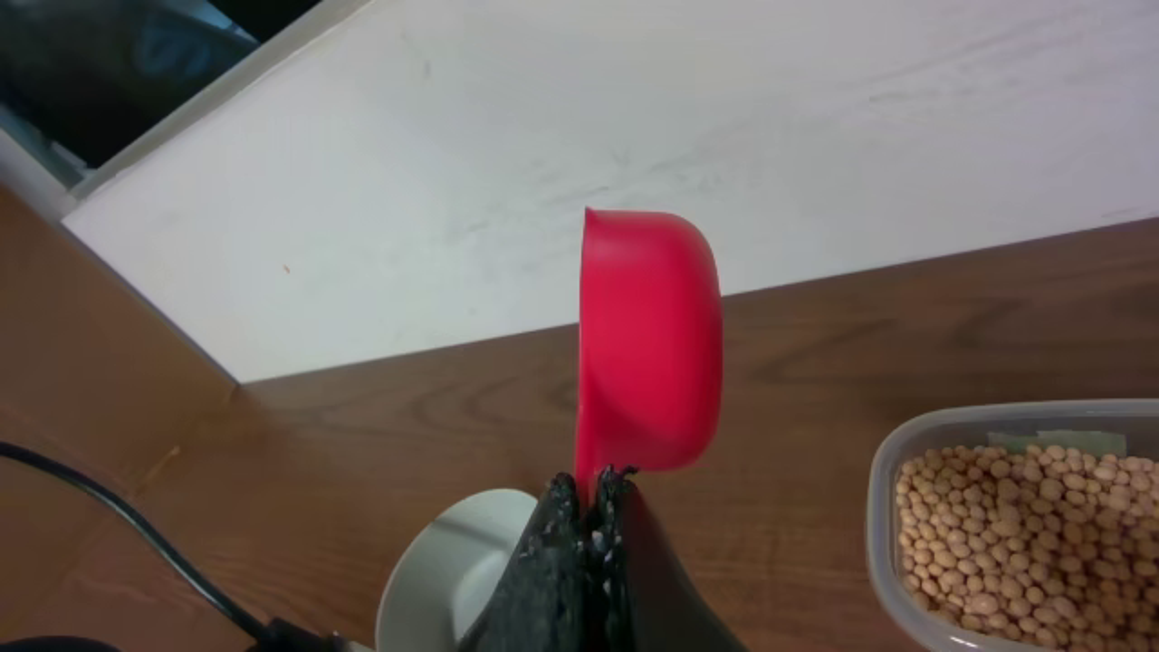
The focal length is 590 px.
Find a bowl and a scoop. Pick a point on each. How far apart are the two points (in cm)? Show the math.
Bowl: pixel (955, 426), depth ≈ 28.7 cm
Scoop: pixel (649, 290), depth ≈ 10.2 cm
Gap in the image plane ≈ 18.4 cm
Depth gap = 28.7 - 10.2 = 18.5 cm
Distance = √(gap in the image plane² + depth gap²) = √(18.4² + 18.5²) = 26.1 cm
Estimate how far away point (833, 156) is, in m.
0.449
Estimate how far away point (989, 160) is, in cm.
41.8
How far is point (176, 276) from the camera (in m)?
0.844
